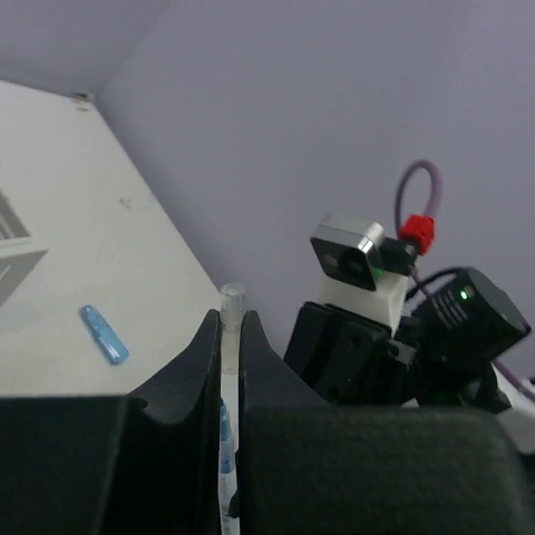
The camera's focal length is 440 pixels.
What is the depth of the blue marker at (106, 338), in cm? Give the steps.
Actual size ≈ 8.5 cm
Opposite edges: (85, 306), (122, 361)
Apparent size = √((122 - 85)² + (361 - 306)²) = 66 px
Distance = focal length · actual size / apparent size = 440 · 8.5 / 66 = 56.7 cm
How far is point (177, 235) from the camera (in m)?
0.832
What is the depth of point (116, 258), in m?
0.662
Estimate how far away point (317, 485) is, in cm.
3.0
